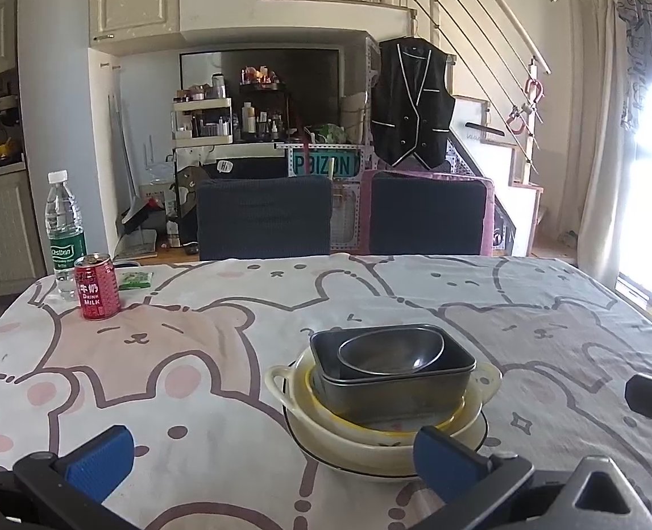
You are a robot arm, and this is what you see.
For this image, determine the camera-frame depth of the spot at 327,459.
32.4 cm
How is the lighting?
Bright daylight comes in from the right, overexposing that edge of the photo.
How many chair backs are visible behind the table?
Two chair backs
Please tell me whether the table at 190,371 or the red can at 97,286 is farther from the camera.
the red can
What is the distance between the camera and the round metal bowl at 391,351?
40.5 cm
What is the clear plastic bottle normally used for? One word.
Drinking
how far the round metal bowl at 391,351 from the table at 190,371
24.3 cm
